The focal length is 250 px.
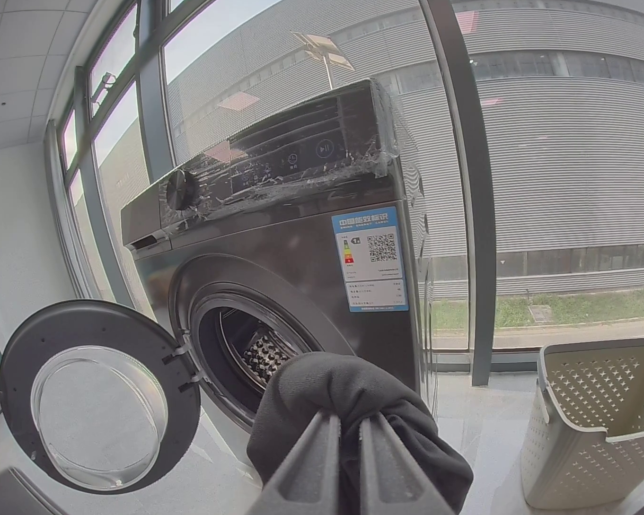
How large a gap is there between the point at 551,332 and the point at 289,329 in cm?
101.6

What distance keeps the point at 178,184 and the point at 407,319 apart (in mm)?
359

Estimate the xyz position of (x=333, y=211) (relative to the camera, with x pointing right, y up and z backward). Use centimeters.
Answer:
(1.1, 4.8, -25.1)

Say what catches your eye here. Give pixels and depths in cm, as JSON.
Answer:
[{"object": "dark cloth", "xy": [332, 387], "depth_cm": 8.0}]

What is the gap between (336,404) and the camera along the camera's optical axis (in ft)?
0.25

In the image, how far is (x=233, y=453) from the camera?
638 mm

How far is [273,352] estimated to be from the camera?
63.5cm

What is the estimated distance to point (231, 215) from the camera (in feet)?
1.01

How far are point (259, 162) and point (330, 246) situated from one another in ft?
0.41

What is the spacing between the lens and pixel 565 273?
0.63 metres

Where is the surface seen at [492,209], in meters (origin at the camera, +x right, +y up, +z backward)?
(0.473, 0.144, -0.593)

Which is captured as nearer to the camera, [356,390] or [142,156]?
[356,390]

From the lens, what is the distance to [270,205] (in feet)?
0.91

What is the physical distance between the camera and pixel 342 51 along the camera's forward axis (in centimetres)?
75.7

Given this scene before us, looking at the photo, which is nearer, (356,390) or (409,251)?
(356,390)

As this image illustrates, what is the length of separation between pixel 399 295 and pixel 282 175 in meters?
0.18

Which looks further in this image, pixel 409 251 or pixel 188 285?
pixel 188 285

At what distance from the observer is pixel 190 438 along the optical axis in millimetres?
461
